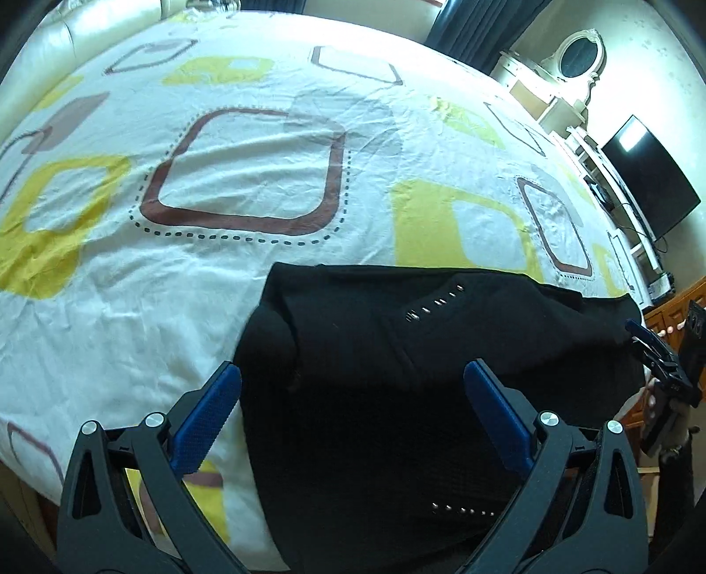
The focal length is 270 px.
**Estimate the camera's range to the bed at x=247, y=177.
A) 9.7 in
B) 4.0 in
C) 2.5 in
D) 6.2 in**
A

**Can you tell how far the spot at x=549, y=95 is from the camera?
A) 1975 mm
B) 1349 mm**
B

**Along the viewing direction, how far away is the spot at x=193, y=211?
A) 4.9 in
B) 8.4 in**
B

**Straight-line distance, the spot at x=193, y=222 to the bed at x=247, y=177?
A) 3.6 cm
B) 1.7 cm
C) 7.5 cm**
C

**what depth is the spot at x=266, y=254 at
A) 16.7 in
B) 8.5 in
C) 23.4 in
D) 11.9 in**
B

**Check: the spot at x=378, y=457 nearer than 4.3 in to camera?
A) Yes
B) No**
B

